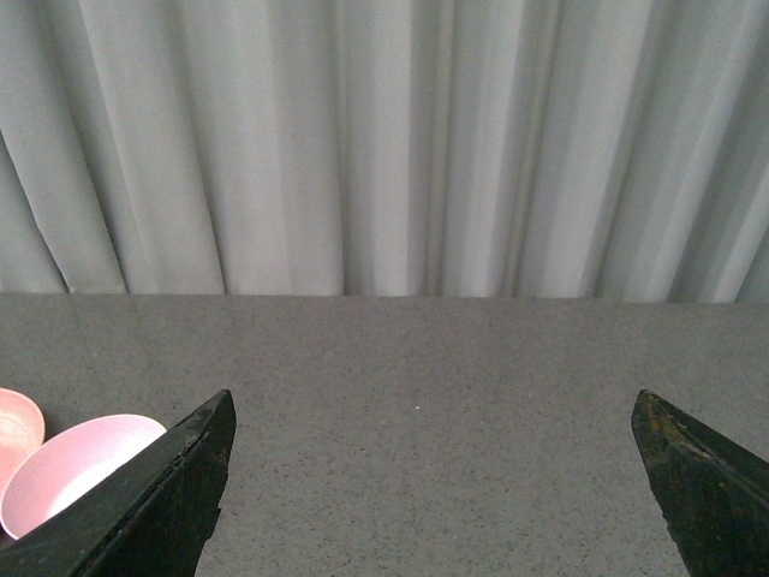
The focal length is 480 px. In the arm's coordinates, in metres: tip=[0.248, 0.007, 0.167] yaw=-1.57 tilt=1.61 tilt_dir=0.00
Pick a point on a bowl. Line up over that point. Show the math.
Bowl: at (87, 453)
Where the gripper would land: below the image
Offset right in the image ≈ -0.278 m
Offset up in the image ≈ 0.228 m
Image right, in the arm's axes = (cos(yaw), sin(yaw)) = (cos(-1.57), sin(-1.57)) = (0.001, -1.000)
Image up, in the arm's axes = (-sin(yaw), cos(yaw)) = (1.000, 0.001)
Move = offset right × image right + offset up × image up = -0.278 × (0.001, -1.000) + 0.228 × (1.000, 0.001) = (0.228, 0.278) m
Target = tip + move = (0.248, 0.007) + (0.228, 0.278) = (0.476, 0.285) m
Length of the move = √(0.228² + 0.278²) = 0.360 m
Already lined up (within 0.02 m)? 0.360 ≥ 0.02, so no
